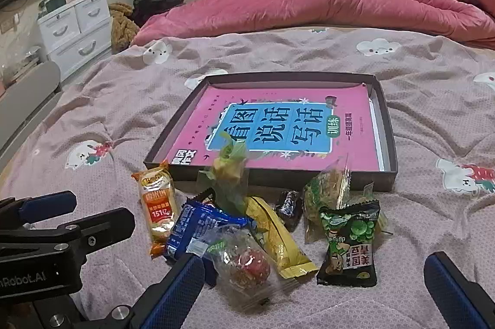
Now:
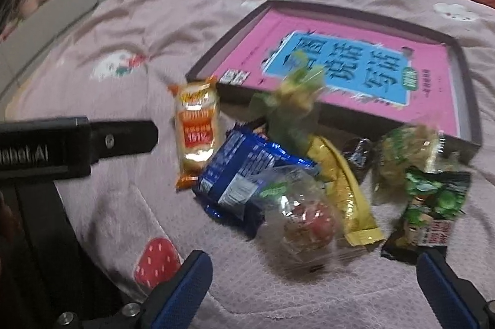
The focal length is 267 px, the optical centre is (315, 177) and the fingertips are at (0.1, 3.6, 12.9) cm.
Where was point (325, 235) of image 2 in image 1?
[258, 273]
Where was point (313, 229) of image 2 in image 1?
[248, 270]
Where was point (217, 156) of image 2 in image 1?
[176, 226]
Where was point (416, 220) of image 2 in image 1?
[335, 250]
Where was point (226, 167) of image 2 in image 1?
[183, 233]
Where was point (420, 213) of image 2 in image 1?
[337, 243]
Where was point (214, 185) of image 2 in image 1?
[177, 249]
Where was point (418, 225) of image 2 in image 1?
[338, 253]
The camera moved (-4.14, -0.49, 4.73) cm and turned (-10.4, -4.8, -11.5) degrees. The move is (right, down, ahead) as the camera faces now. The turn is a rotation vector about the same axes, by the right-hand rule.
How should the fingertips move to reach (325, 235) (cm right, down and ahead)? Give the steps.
In image 1: (258, 273)
Lens distortion: too large to triangulate
Depth ≈ 15.3 cm
Right of the camera = (x - centre x) * depth / focal length = (325 - 315) * 15.3 / 267 = 0.6 cm
Down from the camera = (y - centre y) * depth / focal length = (235 - 177) * 15.3 / 267 = 3.3 cm
From the fingertips = (right, down, depth) - fingertips = (0.6, 3.3, 15.3) - (0.1, 3.6, 12.9) = (0.5, -0.3, 2.4) cm
Between the fingers? no
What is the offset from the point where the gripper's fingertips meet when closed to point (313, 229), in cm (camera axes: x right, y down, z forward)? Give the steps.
In image 1: (248, 270)
Lens distortion: too large to triangulate
Depth ≈ 15.0 cm
Right of the camera = (x - centre x) * depth / focal length = (313 - 315) * 15.0 / 267 = -0.1 cm
Down from the camera = (y - centre y) * depth / focal length = (229 - 177) * 15.0 / 267 = 2.9 cm
From the fingertips = (right, down, depth) - fingertips = (-0.1, 2.9, 15.0) - (0.1, 3.6, 12.9) = (-0.2, -0.7, 2.1) cm
Between the fingers? no
